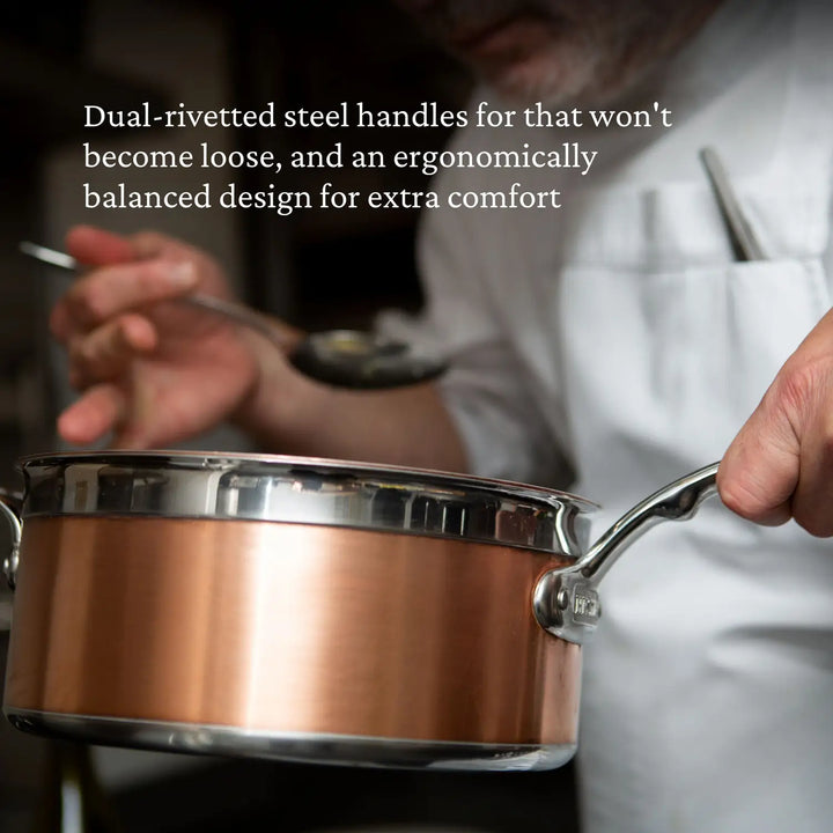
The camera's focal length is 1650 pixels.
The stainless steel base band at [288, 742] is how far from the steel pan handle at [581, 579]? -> 11.1 cm.
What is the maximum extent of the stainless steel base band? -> 16.8 cm.
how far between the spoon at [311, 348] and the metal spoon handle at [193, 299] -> 8.3 cm.
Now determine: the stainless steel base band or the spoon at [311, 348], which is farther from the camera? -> The spoon.
